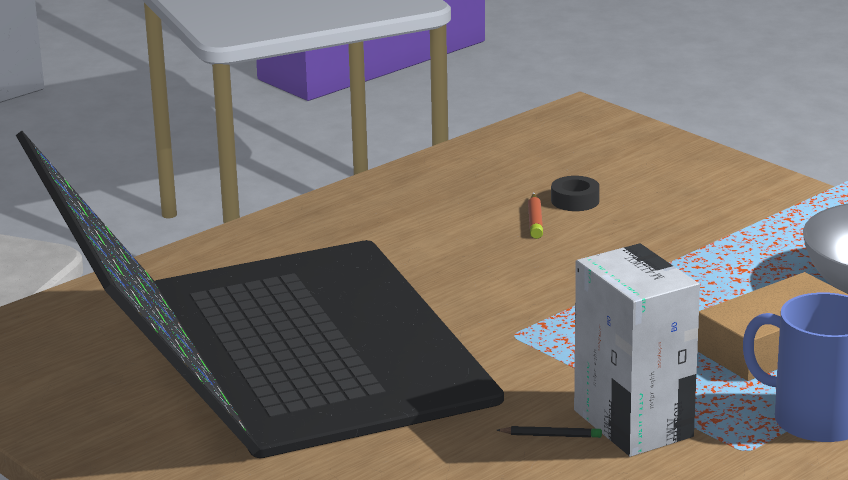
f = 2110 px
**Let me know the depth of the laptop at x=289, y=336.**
Depth: 2.03m.

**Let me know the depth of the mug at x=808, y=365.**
Depth: 1.83m.

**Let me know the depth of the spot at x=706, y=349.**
Depth: 2.00m.

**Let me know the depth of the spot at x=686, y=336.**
Depth: 1.82m.

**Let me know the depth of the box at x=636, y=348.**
Depth: 1.80m.

